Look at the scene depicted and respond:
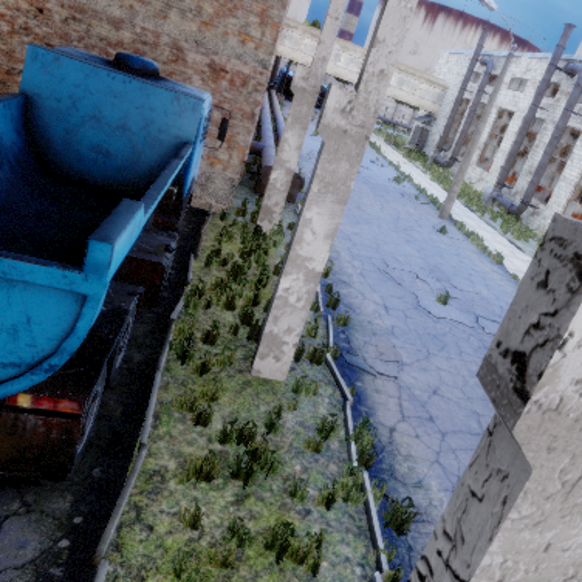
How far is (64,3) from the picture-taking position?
41.8 feet

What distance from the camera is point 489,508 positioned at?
1820mm

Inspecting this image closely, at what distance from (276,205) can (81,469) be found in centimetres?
962

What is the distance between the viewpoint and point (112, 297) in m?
6.92

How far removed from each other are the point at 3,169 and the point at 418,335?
8.73 metres

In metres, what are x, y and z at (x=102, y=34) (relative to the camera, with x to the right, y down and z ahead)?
(-4.72, -6.61, 13.08)

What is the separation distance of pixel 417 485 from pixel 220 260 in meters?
6.88

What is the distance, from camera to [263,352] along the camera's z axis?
849cm

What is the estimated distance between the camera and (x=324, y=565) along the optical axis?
5918 mm

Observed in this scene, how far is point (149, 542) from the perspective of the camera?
573cm

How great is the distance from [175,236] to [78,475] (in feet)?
14.0

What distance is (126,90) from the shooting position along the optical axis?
889 cm

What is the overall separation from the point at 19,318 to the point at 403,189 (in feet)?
87.7

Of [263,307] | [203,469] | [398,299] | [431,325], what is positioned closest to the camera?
[203,469]

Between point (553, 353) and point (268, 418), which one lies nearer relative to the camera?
point (553, 353)

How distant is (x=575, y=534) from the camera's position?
1.80m

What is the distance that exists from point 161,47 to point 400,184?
63.1 feet

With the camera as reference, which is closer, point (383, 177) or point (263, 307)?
point (263, 307)

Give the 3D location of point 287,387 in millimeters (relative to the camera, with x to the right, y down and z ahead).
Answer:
(0, 1595, 8645)

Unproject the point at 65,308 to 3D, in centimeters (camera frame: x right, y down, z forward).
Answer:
(-176, 11, 434)

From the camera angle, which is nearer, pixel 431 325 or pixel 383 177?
pixel 431 325

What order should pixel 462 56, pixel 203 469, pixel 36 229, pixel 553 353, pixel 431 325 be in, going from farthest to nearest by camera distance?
pixel 462 56 > pixel 431 325 > pixel 36 229 > pixel 203 469 > pixel 553 353

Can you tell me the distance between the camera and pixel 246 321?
1005 cm
